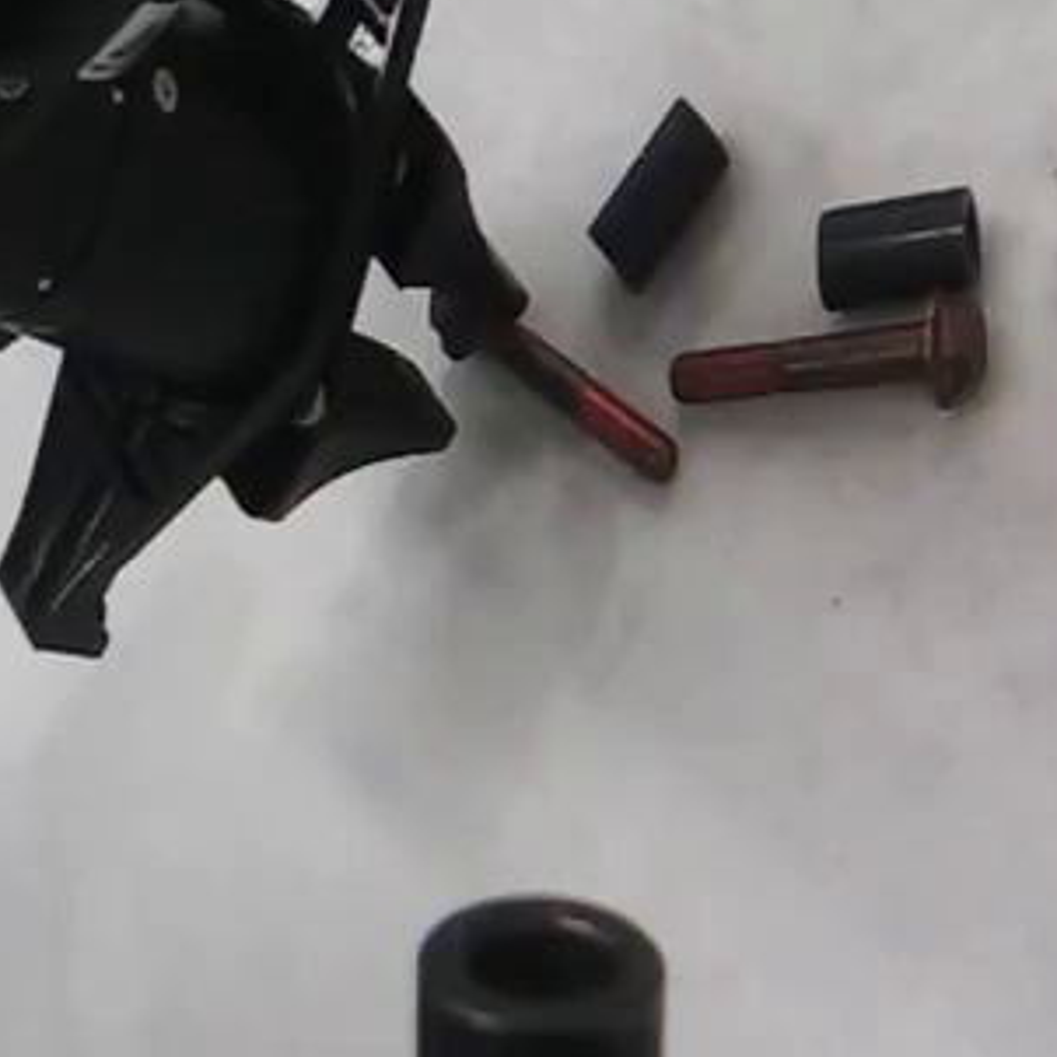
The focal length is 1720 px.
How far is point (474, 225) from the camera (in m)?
0.344
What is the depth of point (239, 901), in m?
0.398
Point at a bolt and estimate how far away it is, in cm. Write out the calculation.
Position in the image: (936, 348)
Edges: (698, 351), (985, 351)
Span in pixels = 985 − 698 = 287 px
Physical span ≈ 5.9 cm
Depth = focal length × physical span ÷ span in pixels = 1720 × 5.9 ÷ 287 = 35.4 cm
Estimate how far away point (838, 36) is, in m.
0.358
